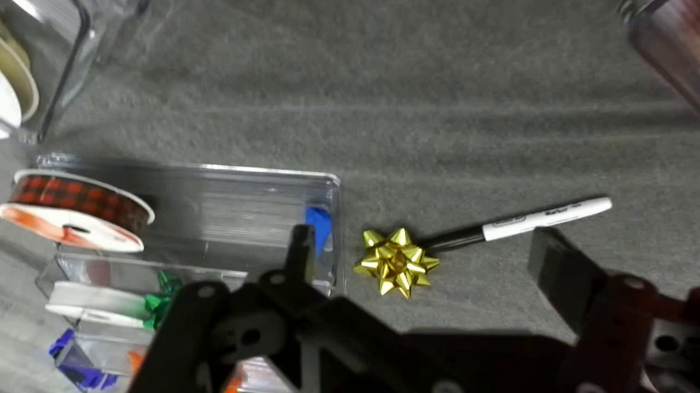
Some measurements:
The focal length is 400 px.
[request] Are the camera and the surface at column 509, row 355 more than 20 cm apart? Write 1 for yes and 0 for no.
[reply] 0
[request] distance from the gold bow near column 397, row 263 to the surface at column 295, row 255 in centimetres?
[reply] 22.3 cm.
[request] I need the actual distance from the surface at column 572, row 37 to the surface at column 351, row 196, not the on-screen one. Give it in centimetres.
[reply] 17.8 cm.
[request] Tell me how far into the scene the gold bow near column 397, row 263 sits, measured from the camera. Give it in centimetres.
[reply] 34.3 cm.
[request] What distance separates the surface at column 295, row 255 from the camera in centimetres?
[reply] 13.1 cm.
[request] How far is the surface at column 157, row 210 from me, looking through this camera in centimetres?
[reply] 35.9 cm.
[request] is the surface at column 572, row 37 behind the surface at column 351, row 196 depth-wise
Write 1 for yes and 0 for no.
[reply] 0
